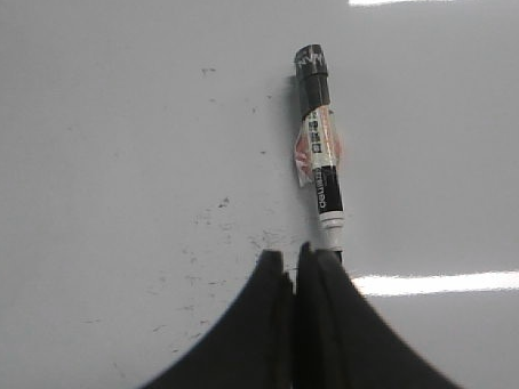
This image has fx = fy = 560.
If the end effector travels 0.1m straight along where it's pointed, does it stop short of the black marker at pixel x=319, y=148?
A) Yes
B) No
A

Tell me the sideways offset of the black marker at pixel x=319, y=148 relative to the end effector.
0.015m right.

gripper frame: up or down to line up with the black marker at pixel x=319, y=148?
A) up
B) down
B

